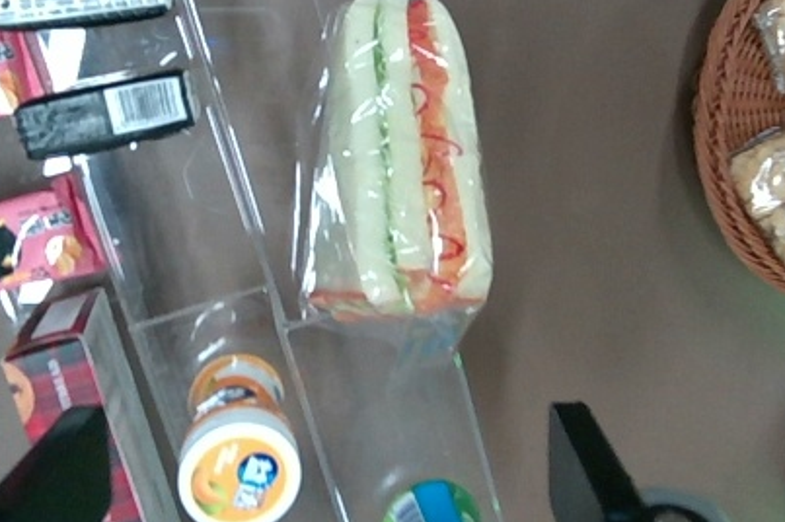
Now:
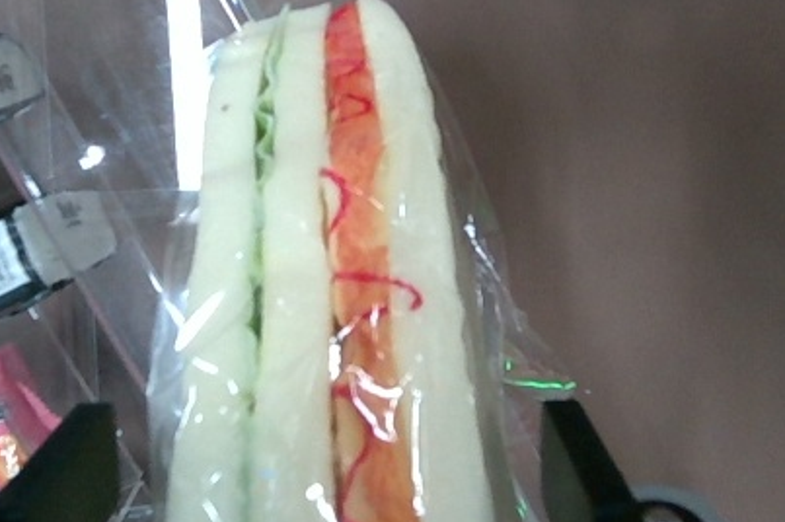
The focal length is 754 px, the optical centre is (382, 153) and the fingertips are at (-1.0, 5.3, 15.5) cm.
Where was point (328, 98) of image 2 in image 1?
[413, 47]
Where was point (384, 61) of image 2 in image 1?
[444, 36]
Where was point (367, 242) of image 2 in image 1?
[436, 122]
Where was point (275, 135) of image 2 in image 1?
[386, 62]
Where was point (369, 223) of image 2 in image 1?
[437, 113]
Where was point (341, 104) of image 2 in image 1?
[421, 52]
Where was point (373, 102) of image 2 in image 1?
[439, 55]
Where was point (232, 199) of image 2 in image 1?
[366, 88]
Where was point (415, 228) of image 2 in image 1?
[460, 118]
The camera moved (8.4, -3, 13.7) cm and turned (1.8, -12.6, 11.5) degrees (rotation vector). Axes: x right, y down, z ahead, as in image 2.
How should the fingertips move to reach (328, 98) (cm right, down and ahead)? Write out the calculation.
Same point in image 1: (413, 47)
Lens distortion: small
Corrected for the turn = (413, 47) rotated by (-1.8, 12.6, -11.5) degrees = (561, 47)
Parallax in x = 561 - 328 = 233 px
Pixels from centre = 561 - 382 = 179 px
Depth = (focal length * move right - pixels from centre * move ahead) / parallax = (754 * 8.4 - 179 * 13.7) / 233 = (6333.6 - 2452.3) / 233 = 3881.3 / 233 = 16.7 cm
Right of the camera = (x - centre x) * depth / focal length = (328 - 382) * 16.7 / 754 = -1.2 cm
Down from the camera = (y - centre y) * depth / focal length = (98 - 153) * 16.7 / 754 = -1.2 cm
From the fingertips = (right, down, depth) - fingertips = (-1.2, -1.2, 16.7) - (-1.0, 5.3, 15.5) = (-0.2, -6.5, 1.2) cm
Between the fingers? no
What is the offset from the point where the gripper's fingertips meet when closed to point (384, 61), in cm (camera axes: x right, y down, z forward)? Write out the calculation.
Same point in image 1: (444, 36)
Lens distortion: small
Corrected for the turn = (444, 36) rotated by (-1.8, 12.6, -11.5) degrees = (591, 29)
Parallax in x = 591 - 384 = 207 px
Pixels from centre = 591 - 382 = 209 px
Depth = (focal length * move right - pixels from centre * move ahead) / parallax = (754 * 8.4 - 209 * 13.7) / 207 = (6333.6 - 2863.3) / 207 = 3470.3 / 207 = 16.8 cm
Right of the camera = (x - centre x) * depth / focal length = (384 - 382) * 16.8 / 754 = 0.0 cm
Down from the camera = (y - centre y) * depth / focal length = (61 - 153) * 16.8 / 754 = -2.0 cm
From the fingertips = (right, down, depth) - fingertips = (0.0, -2.0, 16.8) - (-1.0, 5.3, 15.5) = (1.0, -7.3, 1.3) cm
Between the fingers? no
